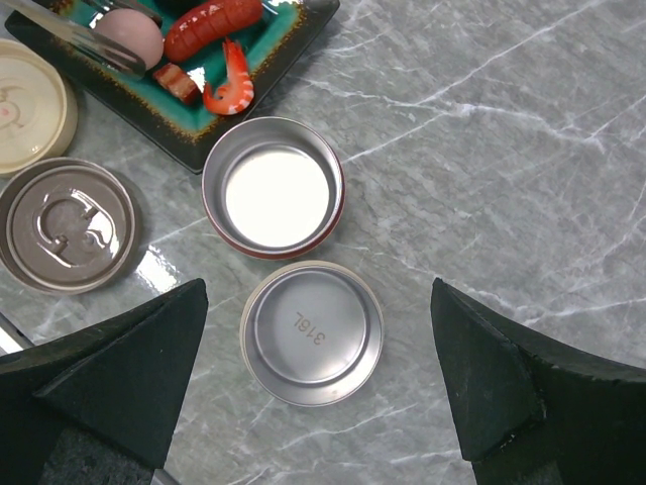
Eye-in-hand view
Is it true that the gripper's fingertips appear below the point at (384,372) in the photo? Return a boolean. False
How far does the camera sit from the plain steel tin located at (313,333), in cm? About 35.5 centimeters
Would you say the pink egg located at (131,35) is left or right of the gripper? Left
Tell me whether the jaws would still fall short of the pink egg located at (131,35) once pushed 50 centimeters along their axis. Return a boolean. False
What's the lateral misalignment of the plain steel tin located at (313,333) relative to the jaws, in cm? Left by 1.1 centimeters
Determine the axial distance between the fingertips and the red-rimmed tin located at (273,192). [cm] About 18.1 centimeters
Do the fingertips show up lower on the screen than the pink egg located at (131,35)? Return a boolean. True
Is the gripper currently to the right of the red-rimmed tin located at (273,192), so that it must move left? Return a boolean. True
